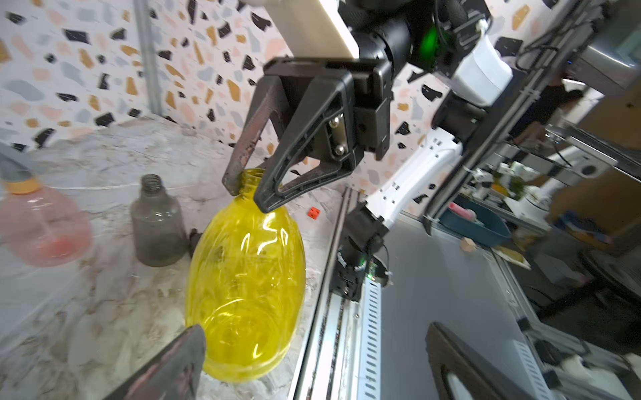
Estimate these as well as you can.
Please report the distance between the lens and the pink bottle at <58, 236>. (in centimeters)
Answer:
Estimated at 39.0 cm.
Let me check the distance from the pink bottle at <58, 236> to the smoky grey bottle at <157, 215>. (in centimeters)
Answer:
Estimated: 20.6 cm.
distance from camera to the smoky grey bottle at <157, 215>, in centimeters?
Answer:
Depth: 35.3 cm.
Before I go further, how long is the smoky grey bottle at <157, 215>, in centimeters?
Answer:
I make the smoky grey bottle at <157, 215> about 15.6 cm.
